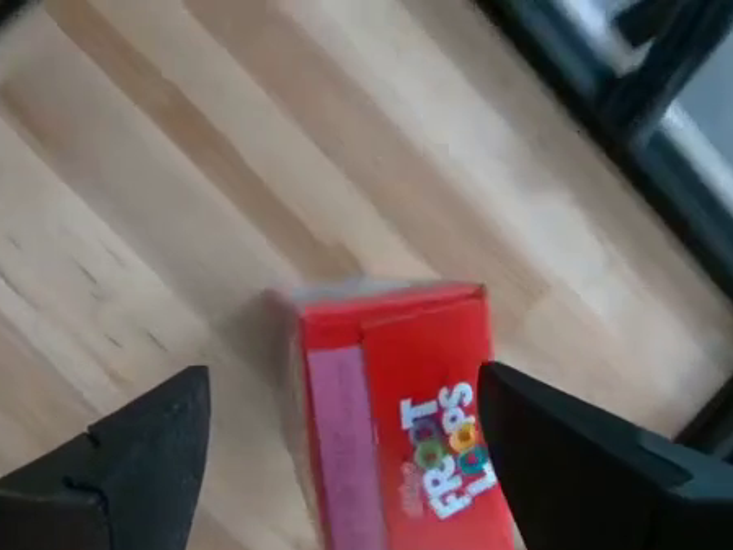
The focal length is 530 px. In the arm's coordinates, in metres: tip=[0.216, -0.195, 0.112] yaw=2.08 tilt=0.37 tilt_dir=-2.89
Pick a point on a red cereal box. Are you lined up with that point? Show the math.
Red cereal box: pixel (392, 340)
Where the gripper would land: (352, 381)
Gap right in the picture ≈ 0.009 m
Gap up in the picture ≈ 0.009 m
Picture right, in the arm's axes = (cos(yaw), sin(yaw)) = (cos(2.08), sin(2.08)) = (-0.487, 0.873)
Picture up, in the arm's axes = (-sin(yaw), cos(yaw)) = (-0.873, -0.487)
Move = gap right · picture right + gap up · picture up = 0.009 · (-0.487, 0.873) + 0.009 · (-0.873, -0.487) = (-0.012, 0.003) m
Goal = tip + move = (0.216, -0.195) + (-0.012, 0.003) = (0.204, -0.192) m
Length of the move = √((-0.012)² + 0.003²) = 0.012 m
Lined up (within 0.02 m)? 0.012 < 0.02, so yes
